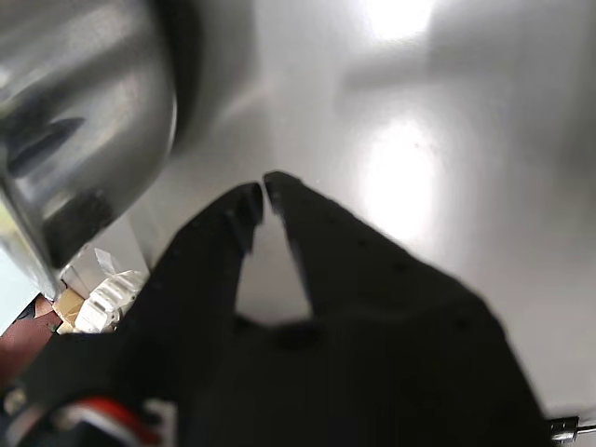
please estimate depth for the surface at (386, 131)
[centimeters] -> 13.7 cm
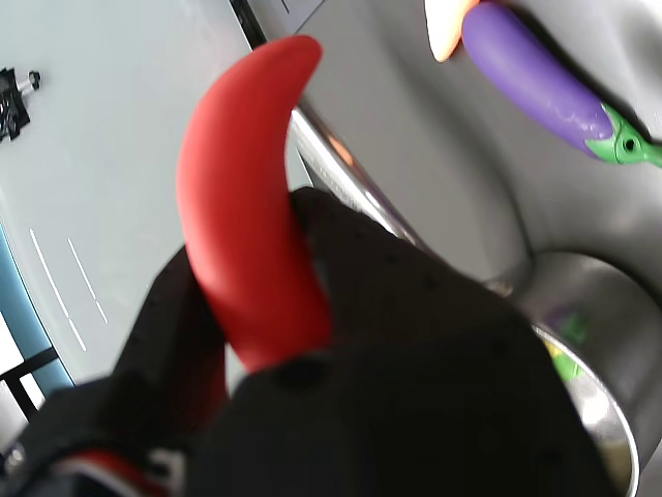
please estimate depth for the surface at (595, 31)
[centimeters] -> 17.3 cm
